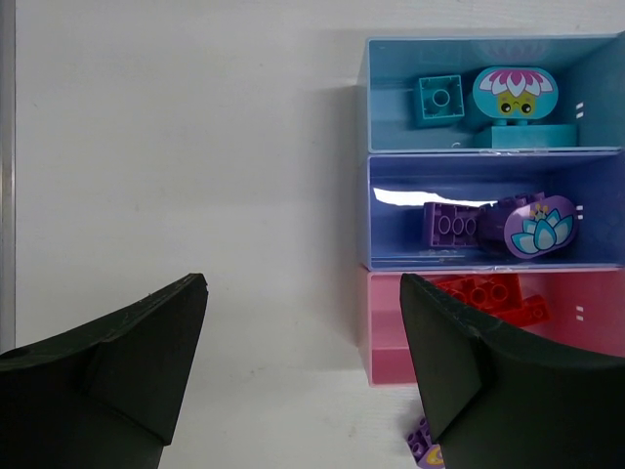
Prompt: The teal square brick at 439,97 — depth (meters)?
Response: 0.292 m

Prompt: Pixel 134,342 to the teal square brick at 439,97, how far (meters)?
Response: 0.279 m

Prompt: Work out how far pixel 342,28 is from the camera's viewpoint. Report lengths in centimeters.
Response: 31.1 cm

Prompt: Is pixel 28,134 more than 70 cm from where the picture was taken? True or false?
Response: false

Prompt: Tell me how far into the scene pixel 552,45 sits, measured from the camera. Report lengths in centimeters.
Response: 25.1 cm

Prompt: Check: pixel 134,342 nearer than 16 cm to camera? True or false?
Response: true

